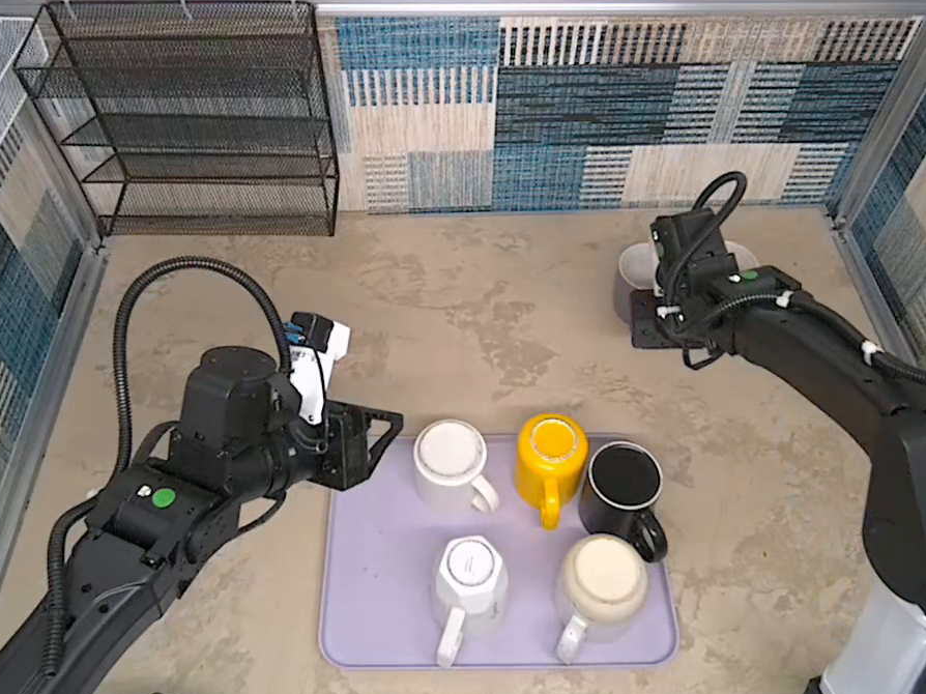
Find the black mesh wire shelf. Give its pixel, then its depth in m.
(174, 117), 1.126 m
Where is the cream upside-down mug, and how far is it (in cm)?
(604, 577), 78.8 cm
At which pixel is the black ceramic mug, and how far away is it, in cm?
(624, 479), 84.8 cm
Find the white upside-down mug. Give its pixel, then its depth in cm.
(449, 458), 88.6 cm
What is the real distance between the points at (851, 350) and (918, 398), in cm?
6.4
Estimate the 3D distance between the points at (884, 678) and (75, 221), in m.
1.17
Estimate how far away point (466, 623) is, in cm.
77.6
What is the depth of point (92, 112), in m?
1.08
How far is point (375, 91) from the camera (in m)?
1.10
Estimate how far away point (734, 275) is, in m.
0.70
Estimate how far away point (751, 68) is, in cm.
108.7
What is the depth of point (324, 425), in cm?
66.4
